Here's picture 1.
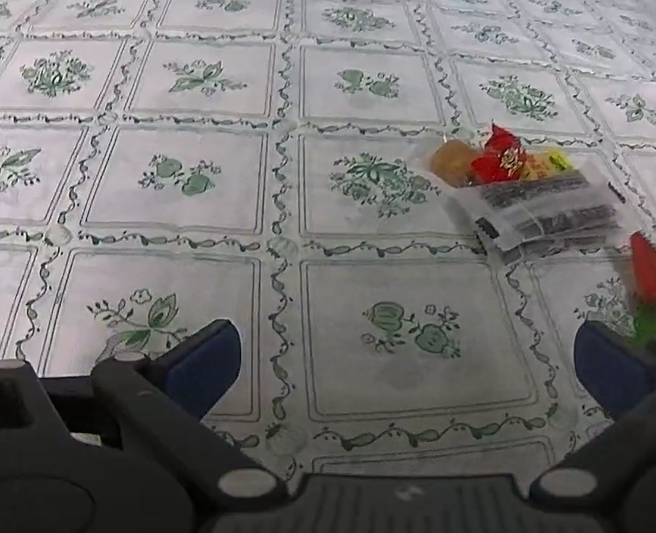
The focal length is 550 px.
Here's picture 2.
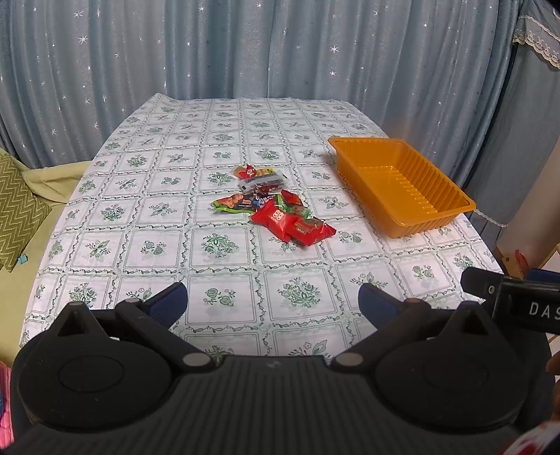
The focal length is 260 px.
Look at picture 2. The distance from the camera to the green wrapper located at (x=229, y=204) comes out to 42.6 centimetres.
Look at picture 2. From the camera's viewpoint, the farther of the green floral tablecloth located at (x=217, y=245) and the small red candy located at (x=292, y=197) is the small red candy.
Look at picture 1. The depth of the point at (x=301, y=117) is 30.0 centimetres.
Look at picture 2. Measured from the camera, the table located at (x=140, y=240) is 37.5 centimetres away.
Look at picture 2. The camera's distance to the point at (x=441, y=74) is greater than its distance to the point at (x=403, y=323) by 88.0 centimetres.
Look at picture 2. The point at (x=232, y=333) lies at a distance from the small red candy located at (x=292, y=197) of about 25.0 centimetres.
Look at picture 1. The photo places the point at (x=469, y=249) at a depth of 24.7 centimetres.
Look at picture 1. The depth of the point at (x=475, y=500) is 6.0 centimetres.
